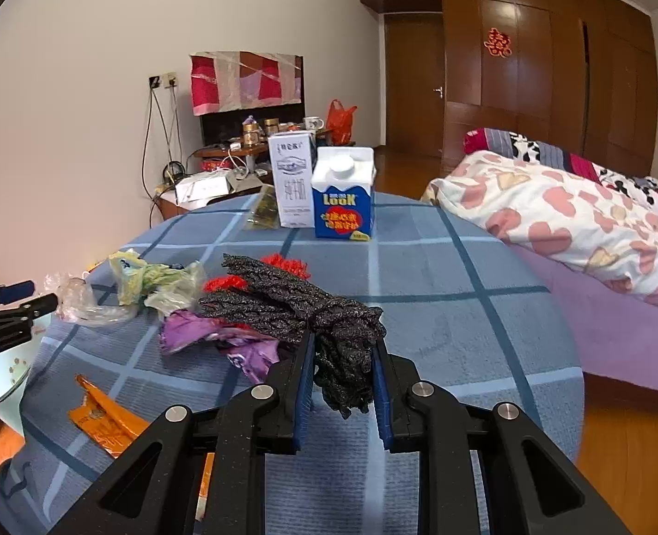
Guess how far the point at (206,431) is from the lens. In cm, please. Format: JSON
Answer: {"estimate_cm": 6.5}
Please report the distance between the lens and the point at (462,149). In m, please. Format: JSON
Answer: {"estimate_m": 2.813}
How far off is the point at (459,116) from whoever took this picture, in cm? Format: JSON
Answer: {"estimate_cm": 263.2}
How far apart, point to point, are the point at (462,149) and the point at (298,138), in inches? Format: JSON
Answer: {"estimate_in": 124.7}
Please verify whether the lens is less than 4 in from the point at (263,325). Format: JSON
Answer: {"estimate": false}
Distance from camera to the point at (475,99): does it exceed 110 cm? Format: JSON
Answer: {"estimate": true}
